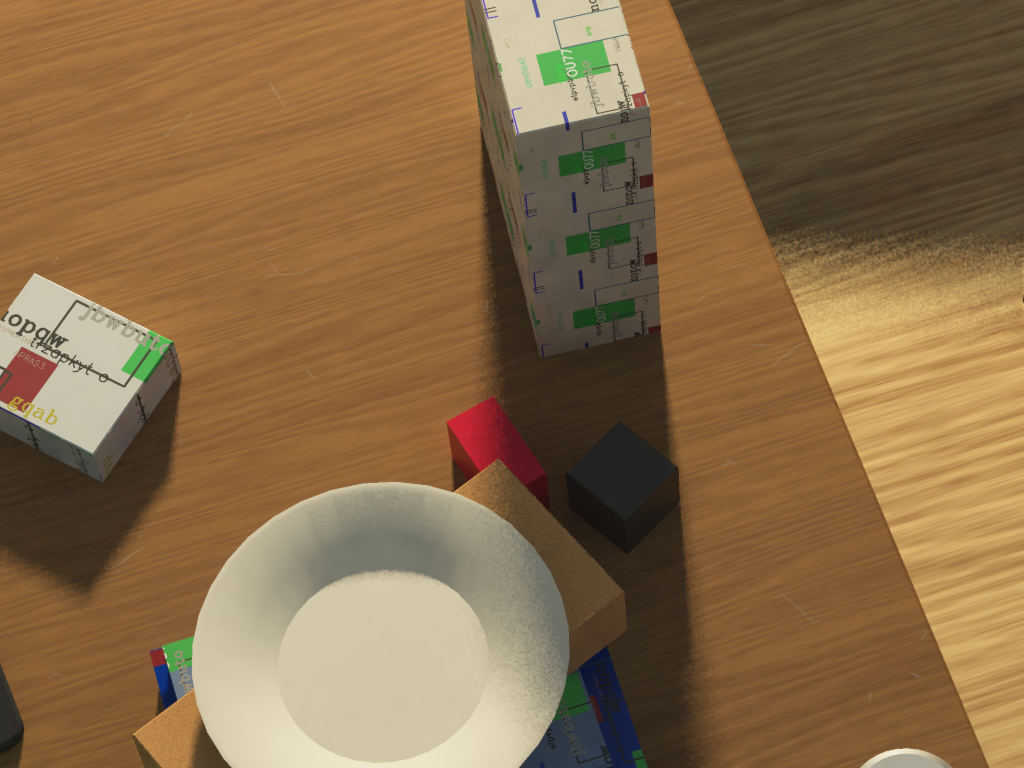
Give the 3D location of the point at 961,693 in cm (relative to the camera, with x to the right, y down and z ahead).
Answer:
(31.6, 21.7, 250.0)

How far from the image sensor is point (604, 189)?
65.51 inches

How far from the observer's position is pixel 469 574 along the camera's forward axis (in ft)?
5.34

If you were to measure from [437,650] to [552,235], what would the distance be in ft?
0.70

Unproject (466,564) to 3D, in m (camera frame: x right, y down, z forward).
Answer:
(-0.021, 0.083, 1.629)

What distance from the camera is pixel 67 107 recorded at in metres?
1.88

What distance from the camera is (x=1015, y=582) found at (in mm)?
2538

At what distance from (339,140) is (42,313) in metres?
0.19

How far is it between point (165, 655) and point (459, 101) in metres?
0.36

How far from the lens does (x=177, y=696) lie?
65.50 inches

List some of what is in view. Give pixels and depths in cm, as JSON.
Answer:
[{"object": "block", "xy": [623, 487], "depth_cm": 170.8}, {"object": "box", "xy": [570, 165], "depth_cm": 163.9}]

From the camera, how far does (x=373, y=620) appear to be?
5.328 ft

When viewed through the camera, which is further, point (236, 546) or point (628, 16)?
point (628, 16)

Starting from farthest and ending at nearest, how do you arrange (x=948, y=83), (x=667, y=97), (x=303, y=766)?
(x=948, y=83)
(x=667, y=97)
(x=303, y=766)

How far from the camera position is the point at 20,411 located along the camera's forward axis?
1758 mm

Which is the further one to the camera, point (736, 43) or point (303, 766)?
point (736, 43)

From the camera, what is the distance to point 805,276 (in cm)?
267.0

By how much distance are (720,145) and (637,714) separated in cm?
32.2
